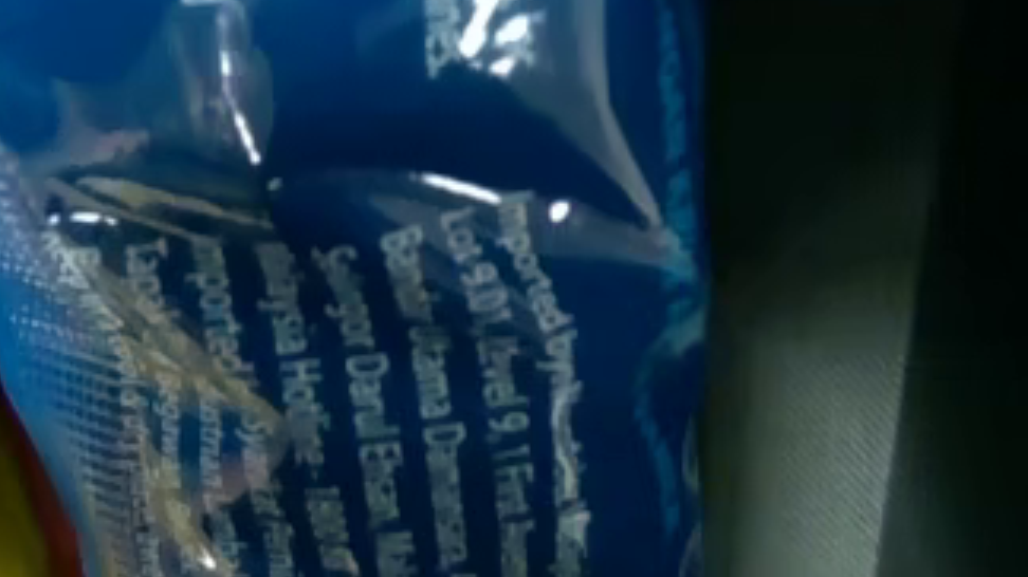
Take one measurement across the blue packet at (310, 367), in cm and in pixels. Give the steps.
Real size ≈ 4.8 cm
Opposite edges: (4, 367), (699, 367)
Size in pixels = 699 - 4 = 695 px
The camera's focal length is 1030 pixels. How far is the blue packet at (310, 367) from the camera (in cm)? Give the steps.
Distance = focal length × real size / size in pixels = 1030 × 4.8 / 695 = 7.1 cm
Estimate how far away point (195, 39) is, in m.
0.063
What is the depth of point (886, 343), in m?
0.121
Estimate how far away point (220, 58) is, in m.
0.063
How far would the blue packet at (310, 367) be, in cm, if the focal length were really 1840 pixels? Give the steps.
Distance = focal length × real size / size in pixels = 1840 × 4.8 / 695 = 12.7 cm
